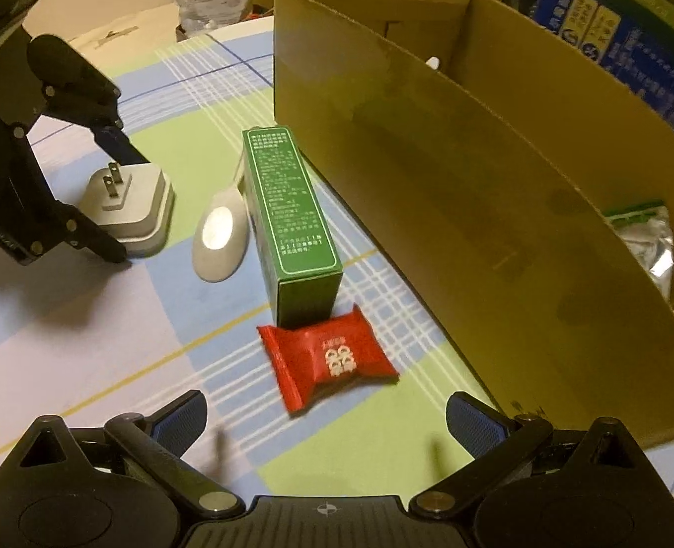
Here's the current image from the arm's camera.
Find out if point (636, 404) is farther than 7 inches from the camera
no
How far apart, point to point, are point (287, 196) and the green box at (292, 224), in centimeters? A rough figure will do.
2
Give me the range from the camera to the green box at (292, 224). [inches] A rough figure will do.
7
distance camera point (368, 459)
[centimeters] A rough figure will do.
17
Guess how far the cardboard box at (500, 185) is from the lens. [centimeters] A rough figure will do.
13
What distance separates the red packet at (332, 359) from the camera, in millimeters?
175
